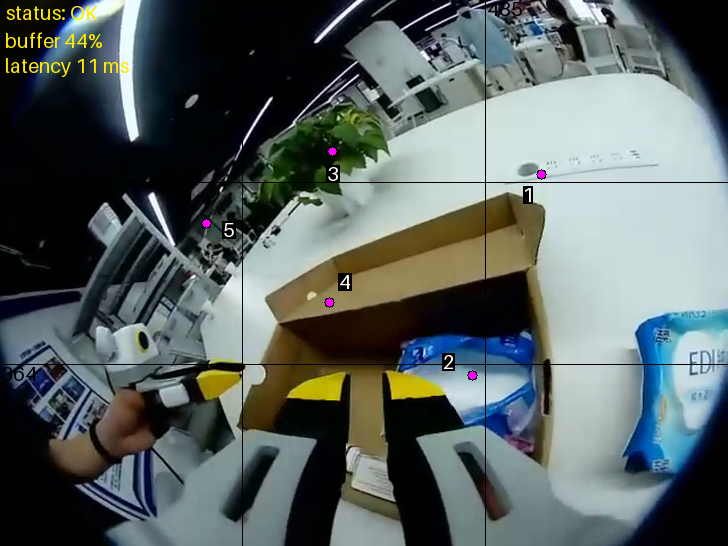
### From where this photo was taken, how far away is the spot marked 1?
27.3 centimetres.

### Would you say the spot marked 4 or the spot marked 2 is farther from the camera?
The spot marked 4.

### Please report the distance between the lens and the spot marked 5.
497.2 centimetres.

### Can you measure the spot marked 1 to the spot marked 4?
36.2 centimetres.

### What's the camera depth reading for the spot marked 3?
50.5 centimetres.

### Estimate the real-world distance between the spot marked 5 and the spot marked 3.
598.1 centimetres.

